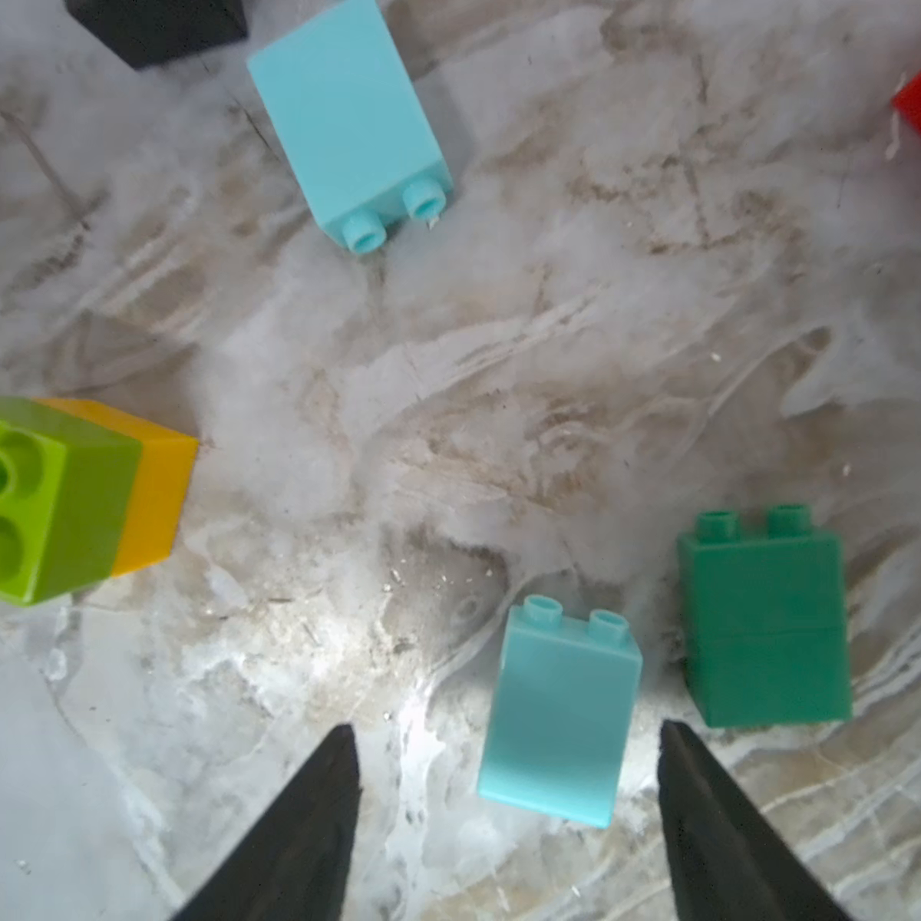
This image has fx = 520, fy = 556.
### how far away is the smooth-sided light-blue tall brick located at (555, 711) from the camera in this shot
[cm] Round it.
I'd say 12 centimeters.

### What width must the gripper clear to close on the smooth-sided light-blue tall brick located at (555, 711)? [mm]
roughly 31 millimeters

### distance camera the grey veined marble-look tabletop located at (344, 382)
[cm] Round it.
It's roughly 13 centimeters from the lens.

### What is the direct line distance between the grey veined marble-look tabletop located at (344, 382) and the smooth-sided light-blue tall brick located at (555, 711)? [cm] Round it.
My estimate is 9 centimeters.

